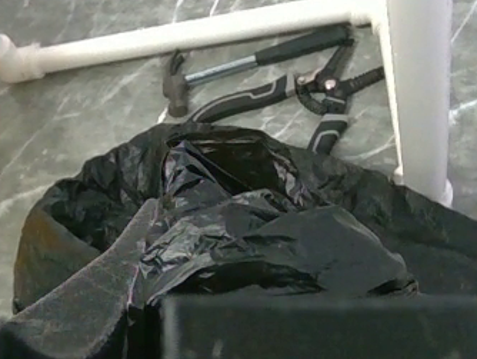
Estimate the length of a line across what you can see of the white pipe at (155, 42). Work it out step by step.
True size ≈ 31.4 cm
Edges: (34, 66), (363, 3)
Apparent size = sqrt((363 - 34)^2 + (66 - 3)^2) = 335 px
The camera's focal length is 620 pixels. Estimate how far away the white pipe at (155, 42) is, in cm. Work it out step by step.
Depth = focal length * true size / apparent size = 620 * 31.4 / 335 = 58.1 cm
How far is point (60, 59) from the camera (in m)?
0.600
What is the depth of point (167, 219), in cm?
12.6
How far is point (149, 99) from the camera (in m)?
0.568
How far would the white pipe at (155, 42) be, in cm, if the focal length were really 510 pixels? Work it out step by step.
Depth = focal length * true size / apparent size = 510 * 31.4 / 335 = 47.8 cm
